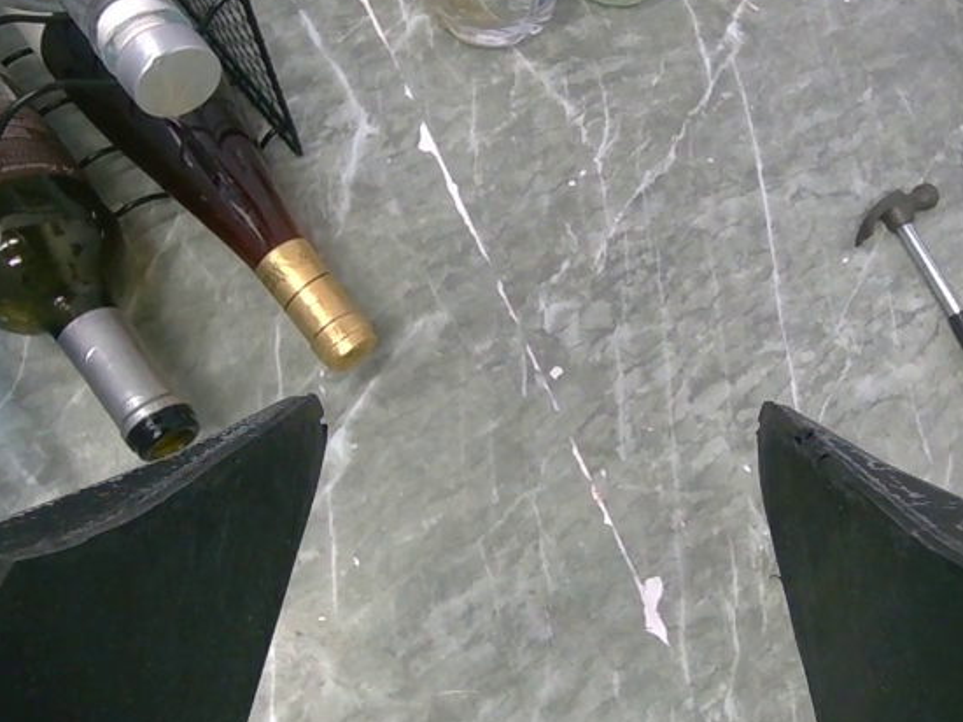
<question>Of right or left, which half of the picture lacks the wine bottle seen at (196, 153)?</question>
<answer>Right.</answer>
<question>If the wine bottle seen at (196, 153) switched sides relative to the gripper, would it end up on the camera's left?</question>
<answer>No.</answer>
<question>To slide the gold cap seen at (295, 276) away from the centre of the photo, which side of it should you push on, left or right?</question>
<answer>Right.</answer>
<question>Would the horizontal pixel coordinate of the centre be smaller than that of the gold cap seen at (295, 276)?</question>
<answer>No.</answer>
